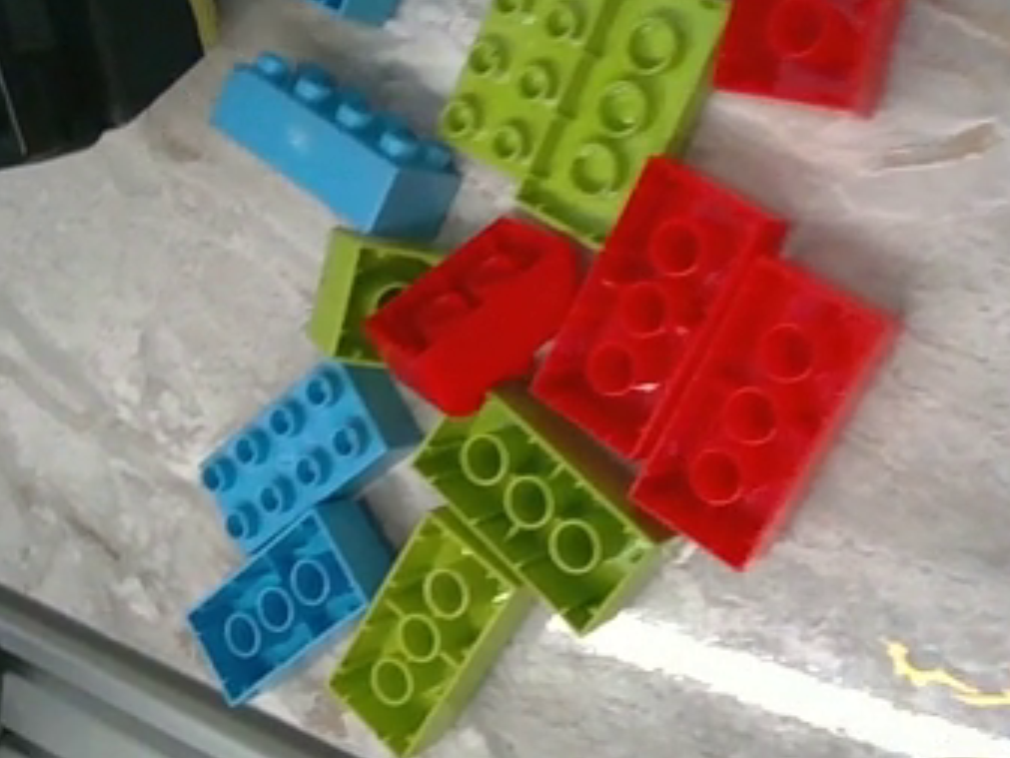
Q1. Of two statements, 'the small red lego located at (795, 349) is left of the centre' and 'the small red lego located at (795, 349) is right of the centre', which is true, the first or the second?
(1) the first
(2) the second
A1. 2

Q2. If the items were listed from top to bottom as they appear in the image, would the small red lego located at (795, 349) come before the green brick located at (451, 606)?
(1) no
(2) yes
A2. 2

Q3. In standard image pixel coordinates, would the check x(the green brick located at (451, 606)) > x(the small red lego located at (795, 349)) pass?
(1) yes
(2) no
A3. 2

